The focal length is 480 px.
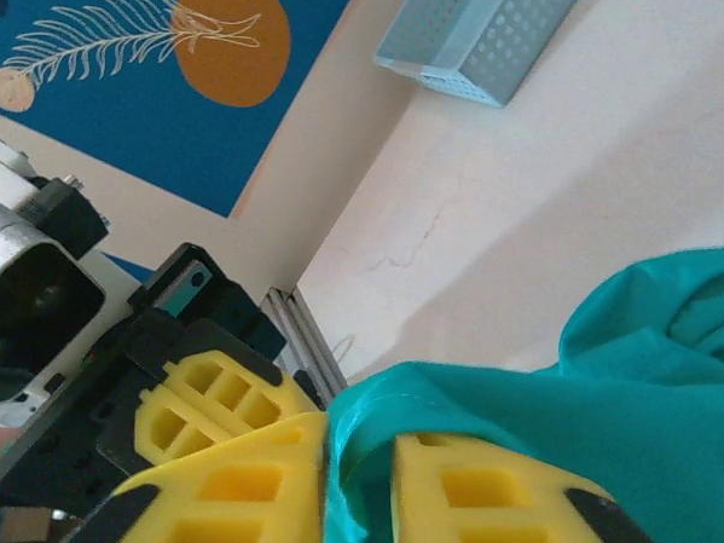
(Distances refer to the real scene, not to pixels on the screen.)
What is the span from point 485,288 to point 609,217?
4.87 inches

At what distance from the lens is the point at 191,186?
679 millimetres

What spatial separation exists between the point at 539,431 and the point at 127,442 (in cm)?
11.9

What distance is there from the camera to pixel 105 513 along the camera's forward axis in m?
0.058

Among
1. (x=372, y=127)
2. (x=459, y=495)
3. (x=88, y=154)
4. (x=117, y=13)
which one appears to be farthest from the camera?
(x=372, y=127)

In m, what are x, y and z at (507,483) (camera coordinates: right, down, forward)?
(0.021, 0.031, 0.070)

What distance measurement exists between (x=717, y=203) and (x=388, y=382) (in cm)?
33.2

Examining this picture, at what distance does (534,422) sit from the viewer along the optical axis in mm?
119

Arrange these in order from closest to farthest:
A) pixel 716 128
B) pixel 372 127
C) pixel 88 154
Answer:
pixel 716 128 → pixel 88 154 → pixel 372 127

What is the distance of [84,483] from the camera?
0.524ft

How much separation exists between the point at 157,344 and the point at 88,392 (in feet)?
0.086

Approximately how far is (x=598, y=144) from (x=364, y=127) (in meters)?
0.407

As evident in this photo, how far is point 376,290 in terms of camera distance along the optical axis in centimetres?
58.2

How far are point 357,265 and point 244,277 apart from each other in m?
0.235

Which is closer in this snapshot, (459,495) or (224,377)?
(459,495)

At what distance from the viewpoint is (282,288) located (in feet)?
2.668

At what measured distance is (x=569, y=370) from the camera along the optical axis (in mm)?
270

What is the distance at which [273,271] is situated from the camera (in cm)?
79.4

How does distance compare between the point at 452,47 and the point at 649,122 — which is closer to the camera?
the point at 649,122

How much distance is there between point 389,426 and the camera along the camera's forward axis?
7.9 cm

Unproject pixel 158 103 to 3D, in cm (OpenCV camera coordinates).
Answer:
(-26.8, -22.2, 61.5)

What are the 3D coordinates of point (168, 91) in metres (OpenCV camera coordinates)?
(-0.254, -0.237, 0.613)
